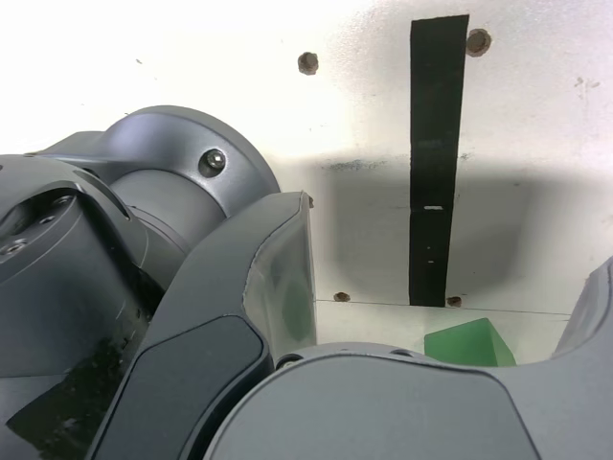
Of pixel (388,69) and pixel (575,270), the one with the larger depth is pixel (575,270).
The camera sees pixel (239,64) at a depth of 16 centimeters.
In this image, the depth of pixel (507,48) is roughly 14 centimeters.
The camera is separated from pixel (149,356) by 7 centimeters.
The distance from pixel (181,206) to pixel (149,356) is 10 centimeters.
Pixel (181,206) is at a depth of 16 centimeters.
